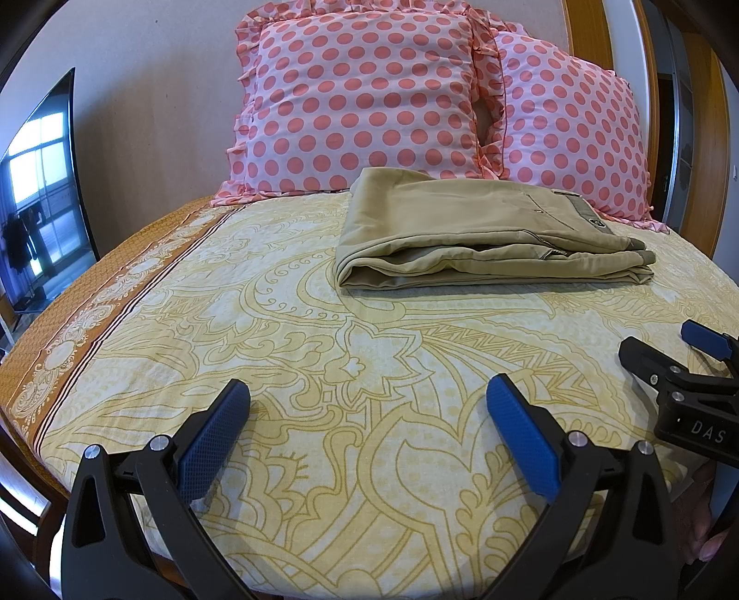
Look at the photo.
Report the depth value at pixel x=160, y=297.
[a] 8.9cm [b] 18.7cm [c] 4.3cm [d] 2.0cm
b
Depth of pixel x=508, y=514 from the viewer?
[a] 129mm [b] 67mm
b
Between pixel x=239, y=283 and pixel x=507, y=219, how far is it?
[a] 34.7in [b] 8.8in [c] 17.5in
b
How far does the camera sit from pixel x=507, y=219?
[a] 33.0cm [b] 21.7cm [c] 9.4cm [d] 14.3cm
b
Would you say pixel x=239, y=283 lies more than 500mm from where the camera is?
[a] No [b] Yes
a
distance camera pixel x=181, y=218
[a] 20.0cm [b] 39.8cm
b
